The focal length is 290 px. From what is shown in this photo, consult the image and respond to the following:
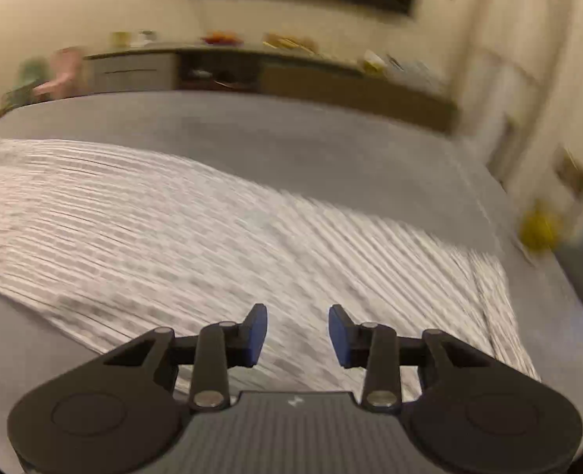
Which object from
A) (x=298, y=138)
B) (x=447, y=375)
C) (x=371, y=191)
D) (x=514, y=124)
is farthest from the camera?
(x=514, y=124)

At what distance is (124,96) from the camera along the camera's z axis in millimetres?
532

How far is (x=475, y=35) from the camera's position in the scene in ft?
4.067

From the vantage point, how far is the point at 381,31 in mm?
1493

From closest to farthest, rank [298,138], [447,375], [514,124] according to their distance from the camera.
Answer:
[447,375]
[298,138]
[514,124]

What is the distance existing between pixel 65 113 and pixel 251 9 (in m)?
1.536

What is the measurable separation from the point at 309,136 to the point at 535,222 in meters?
0.379

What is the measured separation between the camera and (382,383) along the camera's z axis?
61 millimetres

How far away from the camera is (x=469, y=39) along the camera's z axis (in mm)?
1403

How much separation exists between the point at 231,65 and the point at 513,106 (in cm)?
180.1

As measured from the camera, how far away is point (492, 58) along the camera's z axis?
118.7cm

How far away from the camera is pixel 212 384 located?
0.203 ft

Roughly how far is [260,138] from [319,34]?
63.29 inches

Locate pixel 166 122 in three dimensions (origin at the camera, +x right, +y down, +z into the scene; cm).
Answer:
(-21.3, -19.7, 44.5)

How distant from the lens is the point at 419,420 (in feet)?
0.157

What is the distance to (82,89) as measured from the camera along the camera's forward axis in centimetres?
169.5

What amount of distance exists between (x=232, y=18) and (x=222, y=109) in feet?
5.031

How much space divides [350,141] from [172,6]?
1866mm

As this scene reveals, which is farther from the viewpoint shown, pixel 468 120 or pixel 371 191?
pixel 468 120

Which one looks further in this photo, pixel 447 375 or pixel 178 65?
pixel 178 65

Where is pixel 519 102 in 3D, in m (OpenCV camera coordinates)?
(1.419, -0.850, 1.267)

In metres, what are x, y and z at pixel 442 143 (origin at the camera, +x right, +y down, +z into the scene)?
(0.347, -0.217, 0.589)

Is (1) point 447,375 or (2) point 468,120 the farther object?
(2) point 468,120
